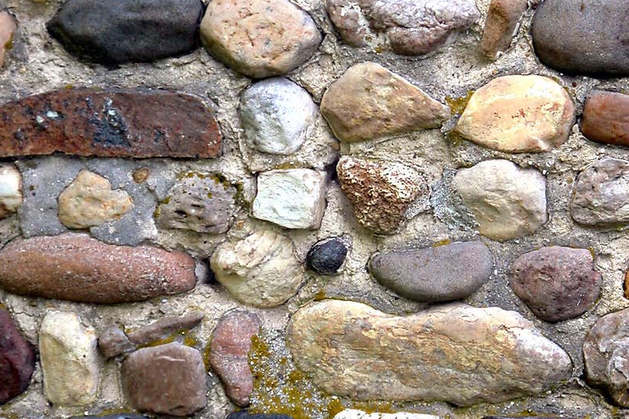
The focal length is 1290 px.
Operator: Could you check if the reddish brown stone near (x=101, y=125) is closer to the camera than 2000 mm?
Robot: yes
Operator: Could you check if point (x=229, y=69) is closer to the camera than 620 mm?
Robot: no
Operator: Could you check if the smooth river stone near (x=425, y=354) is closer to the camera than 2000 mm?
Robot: yes
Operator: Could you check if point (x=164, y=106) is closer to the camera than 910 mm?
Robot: no
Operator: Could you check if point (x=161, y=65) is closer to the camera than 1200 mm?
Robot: no
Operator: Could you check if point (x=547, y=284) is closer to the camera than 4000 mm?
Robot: yes
